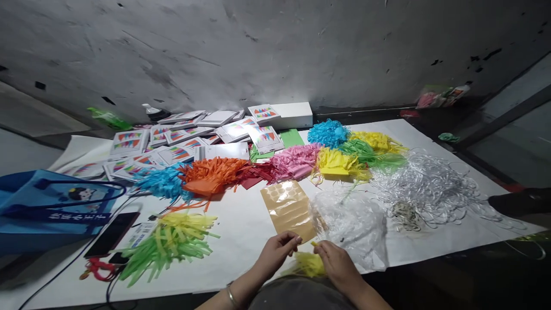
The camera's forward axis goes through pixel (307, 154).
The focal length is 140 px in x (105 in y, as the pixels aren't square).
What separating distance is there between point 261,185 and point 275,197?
10.8 cm

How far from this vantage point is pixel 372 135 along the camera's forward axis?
0.84 m

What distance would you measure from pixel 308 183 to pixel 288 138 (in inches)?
16.75

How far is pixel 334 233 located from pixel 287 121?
31.18 inches

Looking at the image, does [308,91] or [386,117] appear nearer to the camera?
[308,91]

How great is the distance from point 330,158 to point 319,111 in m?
0.64

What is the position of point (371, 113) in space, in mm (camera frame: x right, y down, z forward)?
(528, -442, 1115)

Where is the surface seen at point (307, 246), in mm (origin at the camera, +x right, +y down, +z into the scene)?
(1, 387, 430)

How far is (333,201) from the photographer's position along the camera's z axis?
537 millimetres

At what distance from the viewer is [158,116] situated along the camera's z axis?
36.84 inches

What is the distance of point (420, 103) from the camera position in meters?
1.04

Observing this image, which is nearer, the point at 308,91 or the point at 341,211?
the point at 341,211

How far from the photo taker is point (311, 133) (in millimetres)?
835

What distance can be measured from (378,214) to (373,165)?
298 mm

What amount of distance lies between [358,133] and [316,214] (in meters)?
0.62

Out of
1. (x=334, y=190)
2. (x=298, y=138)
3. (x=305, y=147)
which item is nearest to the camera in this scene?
(x=334, y=190)

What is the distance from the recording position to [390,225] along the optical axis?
1.607ft

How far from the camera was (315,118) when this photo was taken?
3.690 ft

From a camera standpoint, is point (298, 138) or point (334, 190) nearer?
point (334, 190)

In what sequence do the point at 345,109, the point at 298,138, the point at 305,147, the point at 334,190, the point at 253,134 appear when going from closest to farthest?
the point at 334,190 < the point at 305,147 < the point at 253,134 < the point at 298,138 < the point at 345,109

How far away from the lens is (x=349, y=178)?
63.7 centimetres

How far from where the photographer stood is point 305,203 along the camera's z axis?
55.9 cm

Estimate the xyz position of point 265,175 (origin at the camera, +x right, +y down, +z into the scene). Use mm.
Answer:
(-200, 135, 652)
